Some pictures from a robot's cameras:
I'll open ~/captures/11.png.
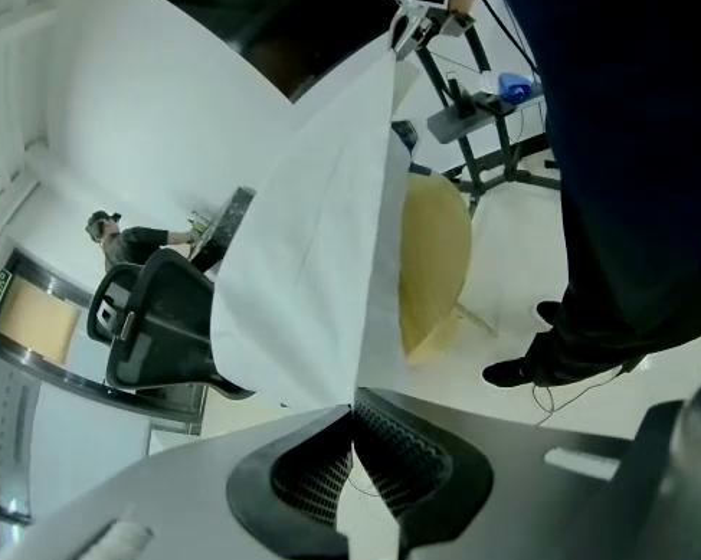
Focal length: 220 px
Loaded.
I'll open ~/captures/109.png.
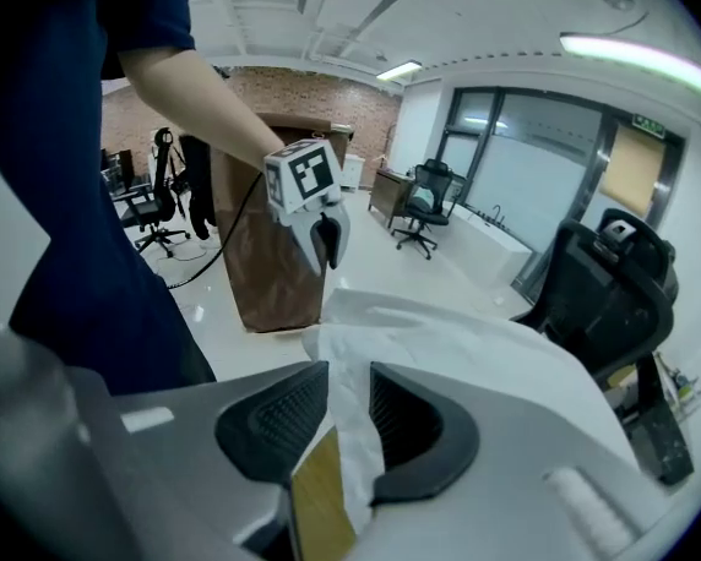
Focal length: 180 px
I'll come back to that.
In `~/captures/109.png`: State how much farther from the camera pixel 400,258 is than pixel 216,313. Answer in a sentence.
Pixel 400,258 is more remote from the camera than pixel 216,313 by 975 millimetres.
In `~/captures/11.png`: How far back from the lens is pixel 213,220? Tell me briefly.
The distance from the camera to pixel 213,220 is 1660 millimetres.
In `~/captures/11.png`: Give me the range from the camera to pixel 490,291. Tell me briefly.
The range from the camera to pixel 490,291 is 897 millimetres.
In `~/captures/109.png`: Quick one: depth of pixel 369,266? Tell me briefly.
The distance between the lens and pixel 369,266 is 1847 millimetres.
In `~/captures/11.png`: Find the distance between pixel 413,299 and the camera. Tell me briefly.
The photo places pixel 413,299 at a depth of 343 millimetres.
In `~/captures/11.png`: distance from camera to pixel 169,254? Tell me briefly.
The range from the camera to pixel 169,254 is 571 millimetres.
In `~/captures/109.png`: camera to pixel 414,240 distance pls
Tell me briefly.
The photo places pixel 414,240 at a depth of 2448 millimetres.
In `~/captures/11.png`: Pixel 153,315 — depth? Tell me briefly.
The depth of pixel 153,315 is 558 millimetres.
